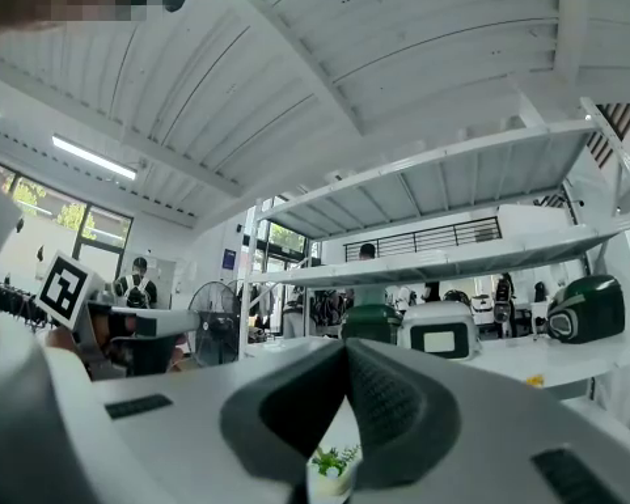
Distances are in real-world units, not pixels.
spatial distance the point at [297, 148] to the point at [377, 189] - 5 ft
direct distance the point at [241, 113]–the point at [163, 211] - 10 ft
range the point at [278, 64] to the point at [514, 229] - 19 ft
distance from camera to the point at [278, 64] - 4 ft
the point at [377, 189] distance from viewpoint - 3 ft
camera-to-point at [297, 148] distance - 7 ft
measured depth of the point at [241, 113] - 5 ft
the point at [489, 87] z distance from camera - 3 ft
